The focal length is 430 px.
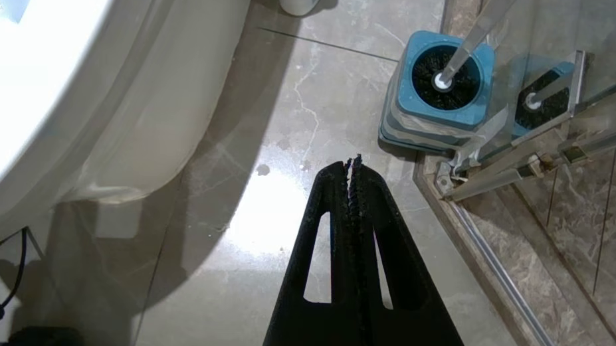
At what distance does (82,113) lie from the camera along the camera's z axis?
26.8 cm

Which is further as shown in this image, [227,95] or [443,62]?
[227,95]

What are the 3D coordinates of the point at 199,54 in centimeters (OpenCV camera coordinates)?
(-13.9, -15.1, 54.6)

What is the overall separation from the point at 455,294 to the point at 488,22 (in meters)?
0.392

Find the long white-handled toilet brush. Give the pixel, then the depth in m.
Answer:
[479, 20], 0.368 m

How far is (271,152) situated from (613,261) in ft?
1.700

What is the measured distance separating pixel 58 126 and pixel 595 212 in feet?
2.215

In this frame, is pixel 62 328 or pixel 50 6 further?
pixel 62 328

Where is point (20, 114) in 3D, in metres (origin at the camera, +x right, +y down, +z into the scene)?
(-0.160, -0.033, 0.235)

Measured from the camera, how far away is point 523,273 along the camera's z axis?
0.571m

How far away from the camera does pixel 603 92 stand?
0.952 ft

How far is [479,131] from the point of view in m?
0.487

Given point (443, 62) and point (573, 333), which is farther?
point (573, 333)

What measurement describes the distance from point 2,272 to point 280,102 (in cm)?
47.8

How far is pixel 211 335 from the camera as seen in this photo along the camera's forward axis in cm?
59.0

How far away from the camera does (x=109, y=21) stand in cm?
25.4

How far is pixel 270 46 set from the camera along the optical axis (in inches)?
26.17

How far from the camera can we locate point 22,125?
234 mm

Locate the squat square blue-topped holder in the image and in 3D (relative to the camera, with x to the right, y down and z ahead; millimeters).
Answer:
(443, 90), at (152, -94, 493)

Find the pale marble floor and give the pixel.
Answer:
(276, 124)
